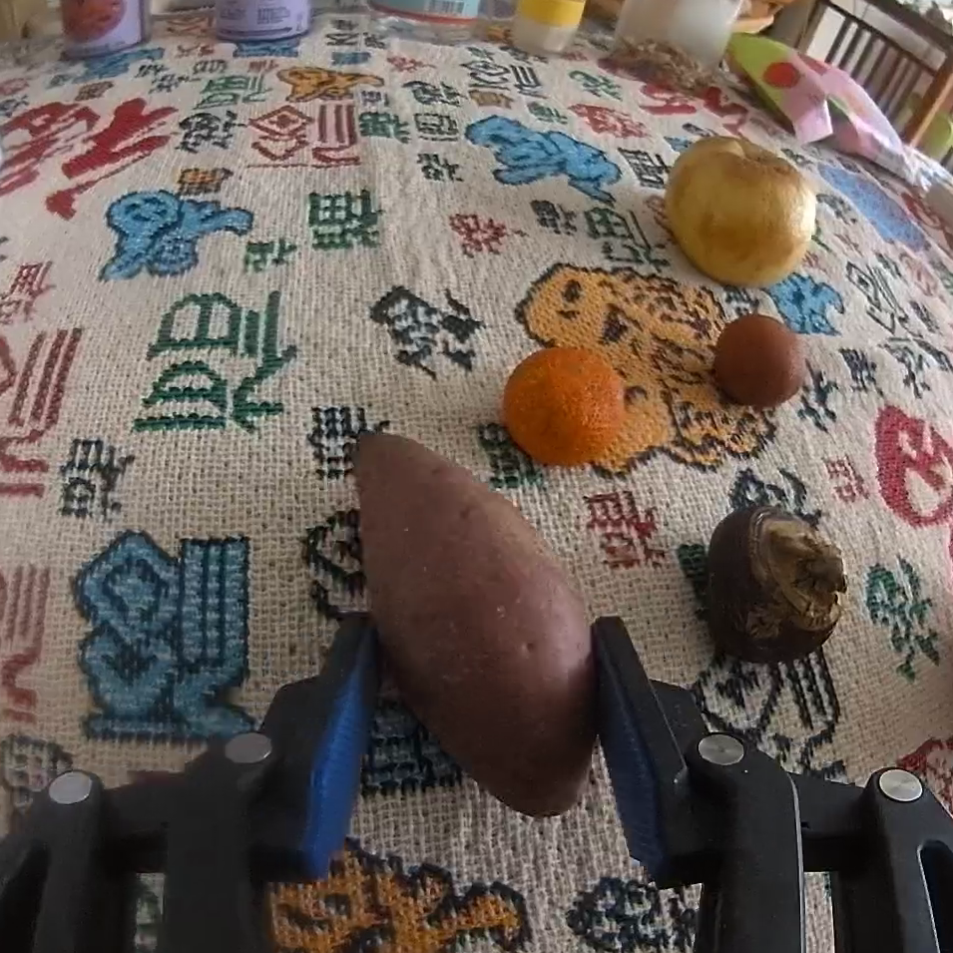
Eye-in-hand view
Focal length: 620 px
After the dry crown and the sweet potato trade places, the sweet potato ends up on which side of where it started in the image, right or left?
a) left
b) right
Answer: b)
Does nudging the small brown fruit at <760, 359> toward the left edge of the picture mean closing in on the sweet potato sideways?
a) no
b) yes
Answer: b)
If the rule is 'grab the yellow pear-like fruit at <740, 210> unless it is farther from the camera than the sweet potato', should the yellow pear-like fruit at <740, 210> be grabbed?
a) yes
b) no
Answer: b)
